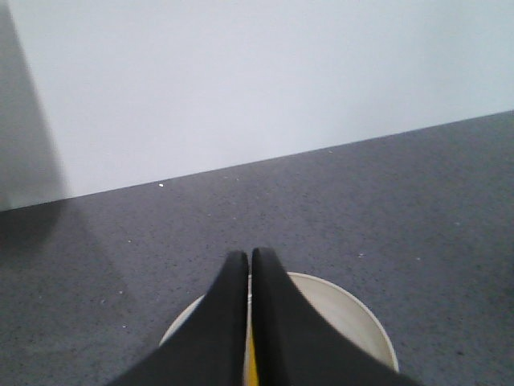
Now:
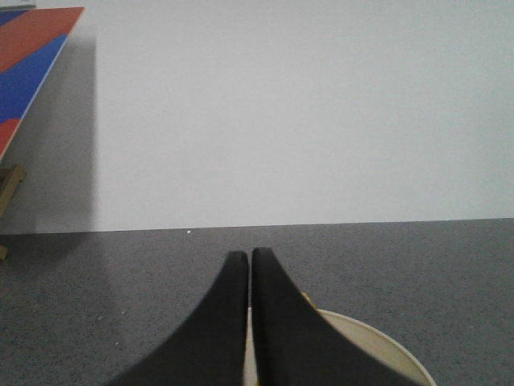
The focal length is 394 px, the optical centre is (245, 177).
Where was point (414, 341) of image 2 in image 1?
[372, 281]
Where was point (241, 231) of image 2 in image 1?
[212, 177]
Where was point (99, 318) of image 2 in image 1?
[101, 301]
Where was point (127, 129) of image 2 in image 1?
[73, 95]
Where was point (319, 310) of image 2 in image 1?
[291, 270]
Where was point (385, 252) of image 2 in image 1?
[346, 183]
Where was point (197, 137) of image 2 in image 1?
[150, 91]
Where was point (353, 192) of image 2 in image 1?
[314, 118]
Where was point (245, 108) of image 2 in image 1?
[193, 53]
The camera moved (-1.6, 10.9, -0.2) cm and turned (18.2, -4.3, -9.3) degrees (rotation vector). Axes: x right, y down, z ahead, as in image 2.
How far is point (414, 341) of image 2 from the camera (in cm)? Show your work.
Match in image 1: (372, 281)
Lens distortion: small
With the camera's turn undone = (372, 281) rotated by (-18.2, 4.3, 9.3) degrees = (396, 465)
Disparity in y = 465 - 341 = 124 px
Pixels from centre = 465 - 177 = 288 px
Depth = (focal length * move down - pixels from centre * move ahead) / disparity = (394 * 10.9 - 288 * (-0.2)) / 124 = (4294.6 - (-57.6)) / 124 = 4352.2 / 124 = 35.1 cm
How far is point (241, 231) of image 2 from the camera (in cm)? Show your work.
Match in image 1: (212, 177)
Lens distortion: small
With the camera's turn undone = (212, 177) rotated by (-18.2, 4.3, 9.3) degrees = (231, 302)
Disparity in y = 302 - 231 = 71 px
Pixels from centre = 302 - 177 = 125 px
Depth = (focal length * move down - pixels from centre * move ahead) / disparity = (394 * 10.9 - 125 * (-0.2)) / 71 = (4294.6 - (-25)) / 71 = 4319.6 / 71 = 60.8 cm
